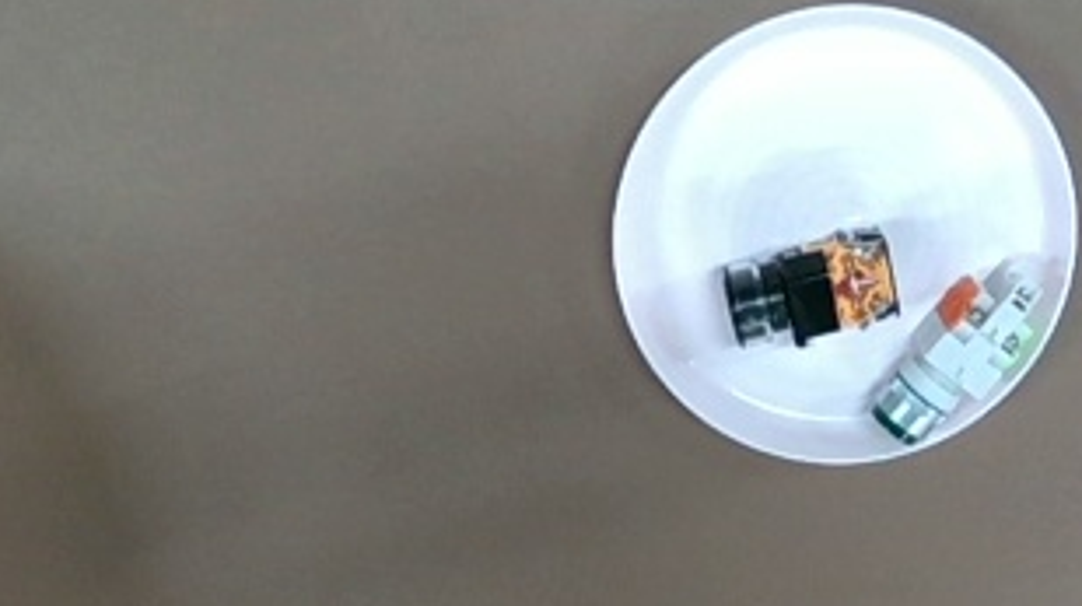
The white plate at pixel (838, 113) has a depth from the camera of 21.2 inches.
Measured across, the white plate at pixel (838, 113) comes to 7.3 inches.
